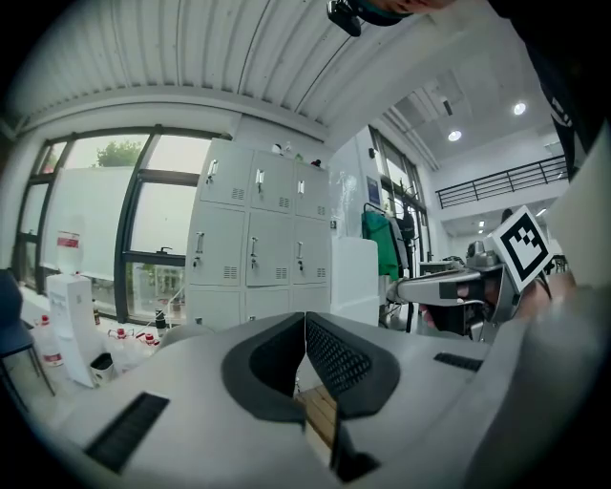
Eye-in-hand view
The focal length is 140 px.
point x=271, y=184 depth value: 0.92 m
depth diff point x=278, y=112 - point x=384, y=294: -0.72 m
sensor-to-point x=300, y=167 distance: 1.05 m
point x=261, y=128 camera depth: 1.47 m
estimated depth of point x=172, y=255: 1.13 m
